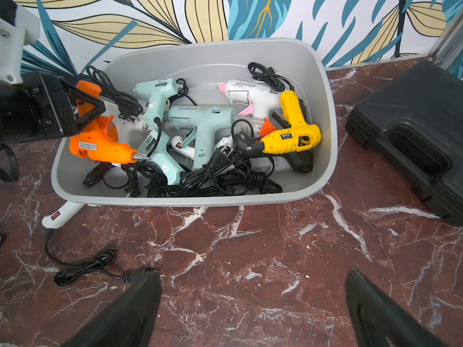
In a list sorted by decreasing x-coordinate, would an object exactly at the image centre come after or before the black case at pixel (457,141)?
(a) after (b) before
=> a
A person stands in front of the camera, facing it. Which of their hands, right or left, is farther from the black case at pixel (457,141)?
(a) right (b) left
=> a
